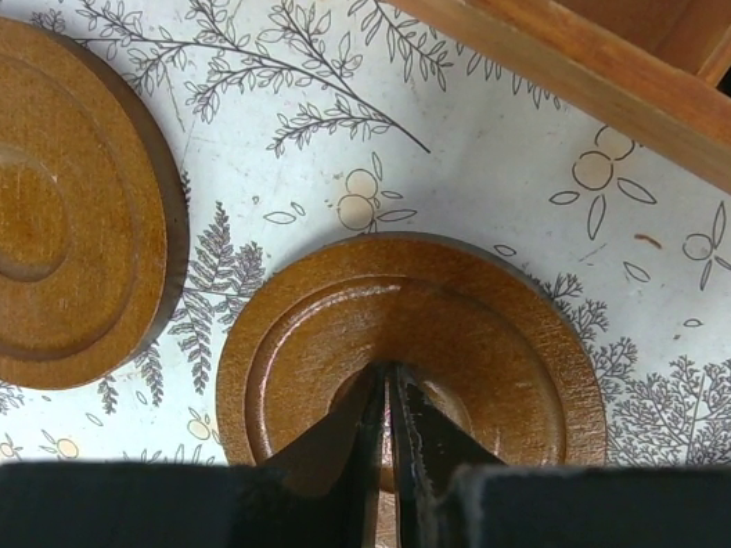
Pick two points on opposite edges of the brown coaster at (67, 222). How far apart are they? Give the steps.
Real size ~ 10.1 cm
Opposite edges: (65, 39), (65, 386)
Size in the image = 386 - 39 = 347 px
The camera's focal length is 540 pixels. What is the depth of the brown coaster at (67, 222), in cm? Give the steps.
Distance from the camera = focal length * real size / size in the image = 540 * 10.1 / 347 = 15.7 cm
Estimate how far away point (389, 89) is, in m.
0.135
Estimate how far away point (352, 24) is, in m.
0.133
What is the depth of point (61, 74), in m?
0.140
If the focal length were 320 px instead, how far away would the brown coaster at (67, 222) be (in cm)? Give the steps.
Distance from the camera = focal length * real size / size in the image = 320 * 10.1 / 347 = 9.3 cm
